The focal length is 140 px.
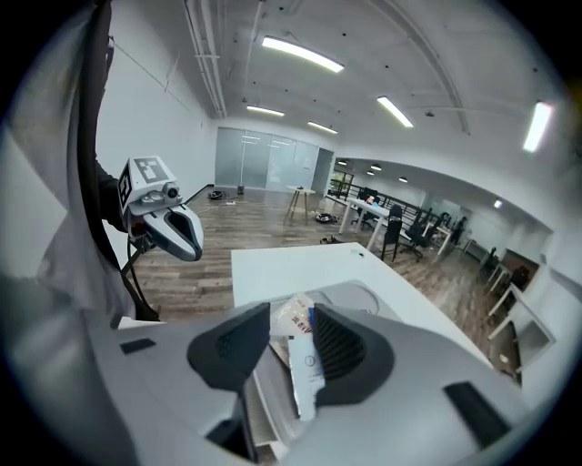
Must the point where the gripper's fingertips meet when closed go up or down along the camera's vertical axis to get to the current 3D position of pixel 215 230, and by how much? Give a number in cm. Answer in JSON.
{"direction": "up", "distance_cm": 15.1}

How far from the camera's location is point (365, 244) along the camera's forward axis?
8.350 feet

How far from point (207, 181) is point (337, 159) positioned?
5.349 m

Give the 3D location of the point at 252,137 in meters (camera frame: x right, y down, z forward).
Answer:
(-1.537, -3.789, 4.494)

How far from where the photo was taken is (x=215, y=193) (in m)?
3.447

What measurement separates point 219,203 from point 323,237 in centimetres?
265.9

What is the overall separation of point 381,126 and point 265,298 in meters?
5.751

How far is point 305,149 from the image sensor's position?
5130mm

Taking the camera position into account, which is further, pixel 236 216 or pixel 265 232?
pixel 236 216

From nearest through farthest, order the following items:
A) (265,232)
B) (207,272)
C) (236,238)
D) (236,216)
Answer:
(207,272)
(236,238)
(265,232)
(236,216)

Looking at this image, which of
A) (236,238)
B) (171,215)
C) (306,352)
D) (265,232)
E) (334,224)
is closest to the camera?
(306,352)

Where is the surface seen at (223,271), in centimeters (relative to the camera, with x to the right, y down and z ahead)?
(-72.2, 36.3, 132.5)

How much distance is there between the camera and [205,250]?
60.76 inches

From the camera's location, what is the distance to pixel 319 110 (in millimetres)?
4145

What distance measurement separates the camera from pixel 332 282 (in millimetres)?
389

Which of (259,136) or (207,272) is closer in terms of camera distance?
(207,272)

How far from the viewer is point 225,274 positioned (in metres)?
1.302

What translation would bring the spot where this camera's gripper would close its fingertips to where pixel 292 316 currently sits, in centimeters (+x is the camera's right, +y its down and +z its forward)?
(0.7, 5.9, 7.2)

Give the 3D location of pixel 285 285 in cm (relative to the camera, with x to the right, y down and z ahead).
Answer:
(-2.0, 12.8, 35.2)

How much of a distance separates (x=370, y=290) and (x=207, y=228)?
2.339 metres

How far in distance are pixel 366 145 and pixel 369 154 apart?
1.349ft

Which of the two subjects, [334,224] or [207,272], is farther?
[334,224]

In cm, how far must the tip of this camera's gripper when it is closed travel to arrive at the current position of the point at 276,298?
11.7

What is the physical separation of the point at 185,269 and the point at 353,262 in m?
1.539

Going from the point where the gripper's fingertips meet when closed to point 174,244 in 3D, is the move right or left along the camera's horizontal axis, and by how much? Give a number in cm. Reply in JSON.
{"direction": "left", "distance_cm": 15.6}

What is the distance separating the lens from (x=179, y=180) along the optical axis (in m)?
2.392

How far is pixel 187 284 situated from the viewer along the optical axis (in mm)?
1067
